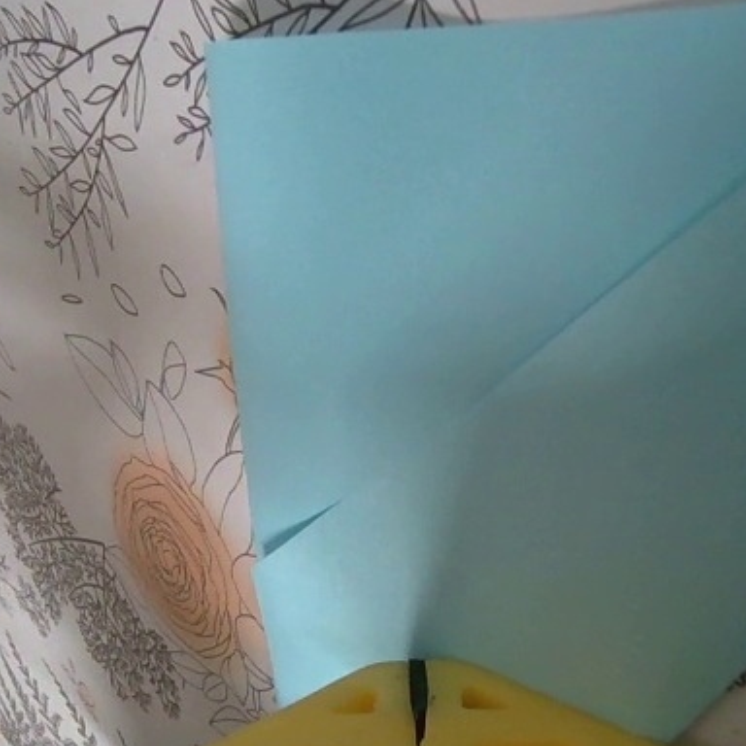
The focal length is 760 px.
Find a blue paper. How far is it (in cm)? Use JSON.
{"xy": [651, 319], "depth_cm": 6.0}
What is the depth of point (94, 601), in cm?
17.3
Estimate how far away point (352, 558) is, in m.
0.095
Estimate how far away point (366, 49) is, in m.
0.070
